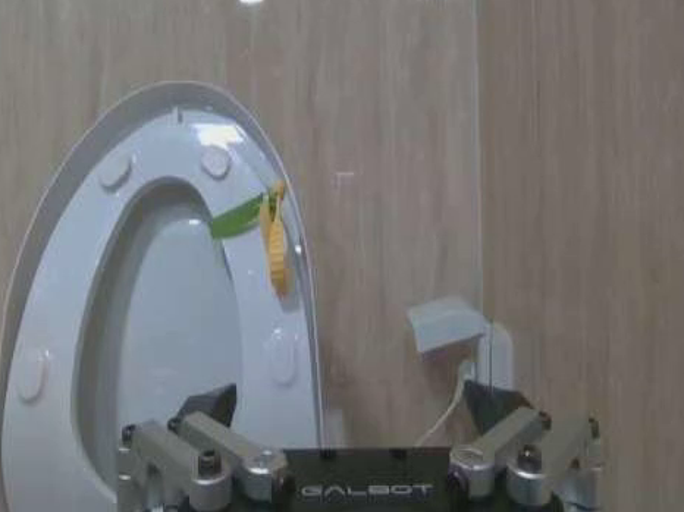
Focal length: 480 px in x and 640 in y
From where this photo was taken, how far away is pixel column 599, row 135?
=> Roughly 54.0 centimetres.
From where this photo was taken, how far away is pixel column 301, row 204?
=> Roughly 88.9 centimetres.
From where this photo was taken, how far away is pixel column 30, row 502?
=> Roughly 53.7 centimetres.
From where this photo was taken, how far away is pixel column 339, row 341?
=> Roughly 89.1 centimetres.
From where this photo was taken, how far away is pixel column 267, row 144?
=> Roughly 61.7 centimetres.
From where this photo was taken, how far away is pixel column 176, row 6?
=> Roughly 87.7 centimetres.
